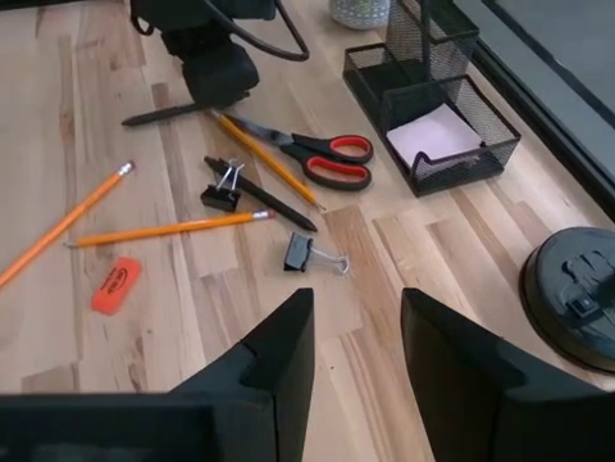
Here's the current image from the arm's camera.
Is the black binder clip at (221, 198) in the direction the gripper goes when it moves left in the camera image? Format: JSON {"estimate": "yes"}
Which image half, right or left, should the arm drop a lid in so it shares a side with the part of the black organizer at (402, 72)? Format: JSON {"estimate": "right"}
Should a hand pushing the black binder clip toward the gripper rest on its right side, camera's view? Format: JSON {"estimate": "no"}
